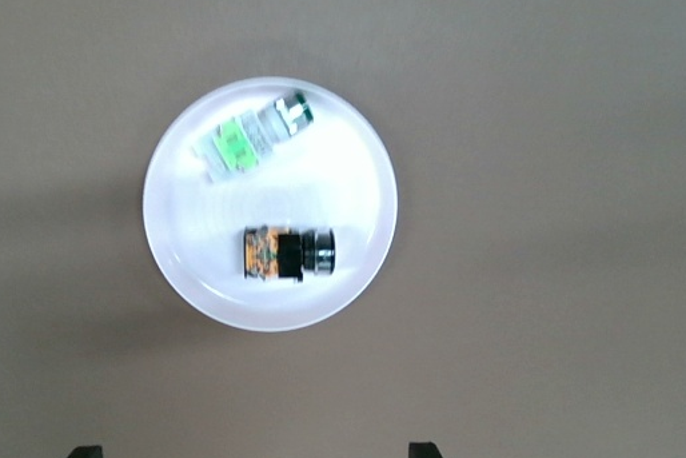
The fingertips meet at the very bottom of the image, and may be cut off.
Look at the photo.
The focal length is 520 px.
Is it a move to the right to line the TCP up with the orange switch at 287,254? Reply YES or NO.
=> YES
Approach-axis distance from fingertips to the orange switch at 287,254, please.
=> Around 0.214 m forward.
